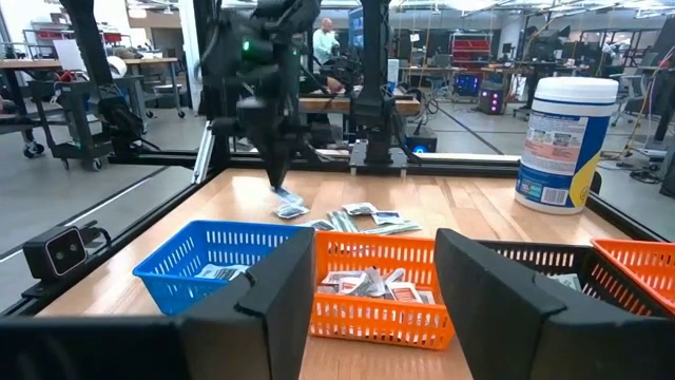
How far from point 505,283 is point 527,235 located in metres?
0.491

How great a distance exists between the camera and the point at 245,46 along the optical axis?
1.295 feet

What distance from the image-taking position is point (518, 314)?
0.209ft

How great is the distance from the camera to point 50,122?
10.798 feet

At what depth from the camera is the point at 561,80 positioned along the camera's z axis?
51.1 centimetres

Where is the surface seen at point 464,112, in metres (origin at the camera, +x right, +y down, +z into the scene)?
(1.542, -0.945, 4.065)

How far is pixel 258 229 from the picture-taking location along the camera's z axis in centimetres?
39.4

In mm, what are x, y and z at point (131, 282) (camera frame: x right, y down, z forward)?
(-232, 103, 389)

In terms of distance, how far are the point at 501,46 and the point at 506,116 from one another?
0.837 meters

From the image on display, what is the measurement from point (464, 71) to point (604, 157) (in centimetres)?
172.6

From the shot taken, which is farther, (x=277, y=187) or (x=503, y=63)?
(x=503, y=63)

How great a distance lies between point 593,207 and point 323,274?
1.616 feet

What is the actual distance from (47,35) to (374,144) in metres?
4.415

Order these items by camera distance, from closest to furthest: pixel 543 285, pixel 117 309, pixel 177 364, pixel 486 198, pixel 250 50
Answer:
pixel 177 364 → pixel 543 285 → pixel 117 309 → pixel 250 50 → pixel 486 198

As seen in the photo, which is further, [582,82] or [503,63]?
[503,63]

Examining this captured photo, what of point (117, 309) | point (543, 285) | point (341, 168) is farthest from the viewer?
point (341, 168)

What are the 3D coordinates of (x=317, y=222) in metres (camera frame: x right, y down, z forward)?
(-0.025, 0.045, 0.516)

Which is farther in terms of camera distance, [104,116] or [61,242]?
[104,116]

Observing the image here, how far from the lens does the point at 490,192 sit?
650mm

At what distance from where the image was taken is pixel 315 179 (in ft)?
2.321

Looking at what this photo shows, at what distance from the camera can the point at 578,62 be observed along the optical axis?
12.085 ft

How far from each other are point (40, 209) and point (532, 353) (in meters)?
3.030

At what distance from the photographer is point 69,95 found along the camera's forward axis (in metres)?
2.641
